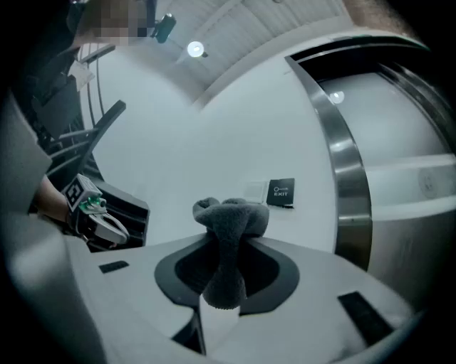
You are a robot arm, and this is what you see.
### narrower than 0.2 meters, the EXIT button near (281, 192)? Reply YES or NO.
YES

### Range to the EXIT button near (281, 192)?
30 centimeters

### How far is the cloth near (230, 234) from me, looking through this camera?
9 centimeters

